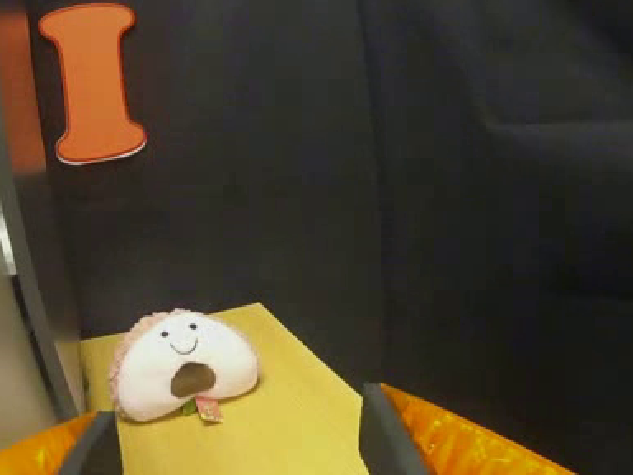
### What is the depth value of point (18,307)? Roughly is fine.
Around 43 centimetres.

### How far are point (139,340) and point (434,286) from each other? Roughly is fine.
Around 68 centimetres.

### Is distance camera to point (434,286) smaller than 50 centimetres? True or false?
False.

